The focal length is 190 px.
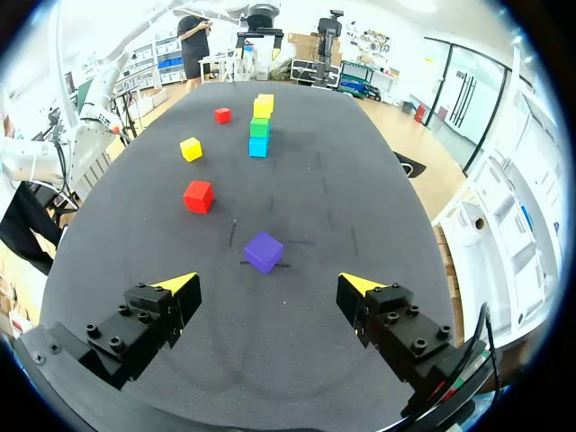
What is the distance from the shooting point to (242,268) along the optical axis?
0.20 meters

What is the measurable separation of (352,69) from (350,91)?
20.05 inches

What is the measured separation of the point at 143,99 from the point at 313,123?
11.076 ft

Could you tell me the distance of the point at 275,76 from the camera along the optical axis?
3220mm

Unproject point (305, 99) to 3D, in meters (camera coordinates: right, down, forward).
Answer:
(0.098, -0.380, 0.568)

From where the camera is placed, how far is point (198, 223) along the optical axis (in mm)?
239

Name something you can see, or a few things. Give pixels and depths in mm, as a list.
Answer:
- purple cube (263, 251): 189 mm

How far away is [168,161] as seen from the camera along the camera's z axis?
322mm

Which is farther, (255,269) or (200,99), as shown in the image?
(200,99)

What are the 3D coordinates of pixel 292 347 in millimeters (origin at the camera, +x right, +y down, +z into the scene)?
(15, 137, 153)

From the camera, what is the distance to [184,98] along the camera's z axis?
1.840 feet

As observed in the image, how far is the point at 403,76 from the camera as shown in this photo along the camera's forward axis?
275.3 centimetres

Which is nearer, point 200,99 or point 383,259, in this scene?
point 383,259

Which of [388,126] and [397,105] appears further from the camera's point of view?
[397,105]

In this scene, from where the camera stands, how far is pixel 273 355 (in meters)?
0.15

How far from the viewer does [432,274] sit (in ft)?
0.66

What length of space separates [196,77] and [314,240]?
2597mm

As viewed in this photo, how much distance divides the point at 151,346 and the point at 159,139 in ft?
1.54
